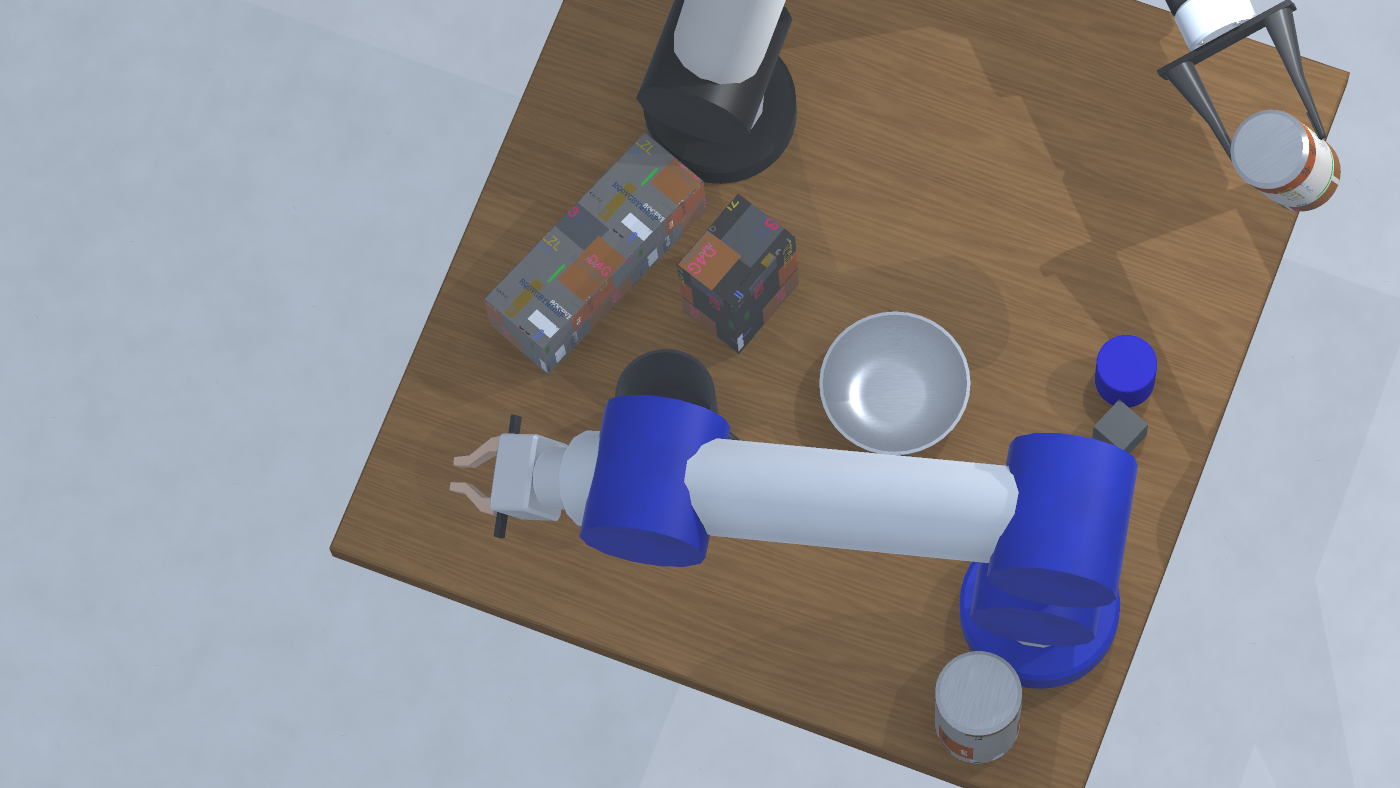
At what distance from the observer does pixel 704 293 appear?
13.552 feet

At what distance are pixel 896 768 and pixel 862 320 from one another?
0.96 metres

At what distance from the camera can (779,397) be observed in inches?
165.70

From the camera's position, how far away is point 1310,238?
5.18 metres

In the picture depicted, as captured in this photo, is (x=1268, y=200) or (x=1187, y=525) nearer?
(x=1268, y=200)

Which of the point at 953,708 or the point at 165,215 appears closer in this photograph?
the point at 953,708

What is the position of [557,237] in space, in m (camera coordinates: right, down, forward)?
(-0.127, -0.139, 4.187)

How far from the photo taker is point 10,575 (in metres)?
5.13

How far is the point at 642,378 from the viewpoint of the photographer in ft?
13.67

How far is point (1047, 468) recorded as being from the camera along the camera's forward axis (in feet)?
12.53

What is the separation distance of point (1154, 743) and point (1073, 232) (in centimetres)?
94.3

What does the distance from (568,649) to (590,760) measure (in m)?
0.13

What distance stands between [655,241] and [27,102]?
1.33 m

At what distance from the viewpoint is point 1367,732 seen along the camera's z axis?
5.01m

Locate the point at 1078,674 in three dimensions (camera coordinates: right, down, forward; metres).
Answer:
(0.330, 0.244, 4.095)

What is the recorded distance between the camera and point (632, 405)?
3.90 metres
